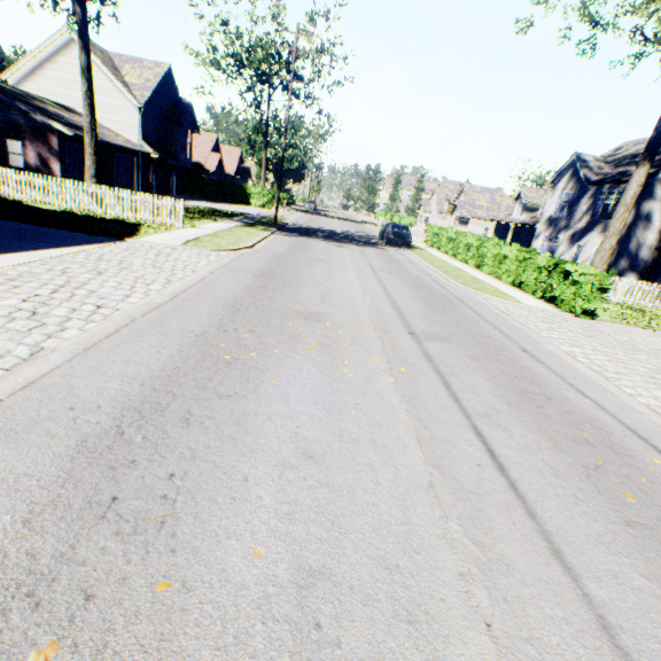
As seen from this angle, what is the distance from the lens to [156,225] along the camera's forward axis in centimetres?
1701

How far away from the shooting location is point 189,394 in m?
4.46

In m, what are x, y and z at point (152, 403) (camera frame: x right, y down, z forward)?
(-2.02, 0.83, 4.15)

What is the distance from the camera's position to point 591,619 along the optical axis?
2.63 meters

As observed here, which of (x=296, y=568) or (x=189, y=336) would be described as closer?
(x=296, y=568)

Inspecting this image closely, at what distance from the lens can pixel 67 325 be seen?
5.61 metres

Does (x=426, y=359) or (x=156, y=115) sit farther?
(x=156, y=115)

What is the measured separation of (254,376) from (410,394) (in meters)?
2.30

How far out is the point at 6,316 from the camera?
5.49m

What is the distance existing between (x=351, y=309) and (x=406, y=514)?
21.1ft

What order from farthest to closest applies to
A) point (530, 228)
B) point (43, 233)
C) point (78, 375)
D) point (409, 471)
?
point (530, 228), point (43, 233), point (78, 375), point (409, 471)

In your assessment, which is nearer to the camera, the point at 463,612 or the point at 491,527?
the point at 463,612

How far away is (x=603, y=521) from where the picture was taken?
3601mm

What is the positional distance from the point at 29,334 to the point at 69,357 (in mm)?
936

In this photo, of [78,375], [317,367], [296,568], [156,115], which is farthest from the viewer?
[156,115]

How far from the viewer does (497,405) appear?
18.3 feet

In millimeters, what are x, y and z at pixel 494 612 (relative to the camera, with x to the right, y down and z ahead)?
(1149, 1981, 2563)

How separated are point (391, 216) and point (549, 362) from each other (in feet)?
166

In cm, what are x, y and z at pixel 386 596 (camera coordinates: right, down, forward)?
(39, 185, 253)

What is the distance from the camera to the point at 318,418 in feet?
14.6

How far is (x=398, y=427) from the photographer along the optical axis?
456 cm

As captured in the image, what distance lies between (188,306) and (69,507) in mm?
5010

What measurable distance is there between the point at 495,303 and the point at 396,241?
14349mm
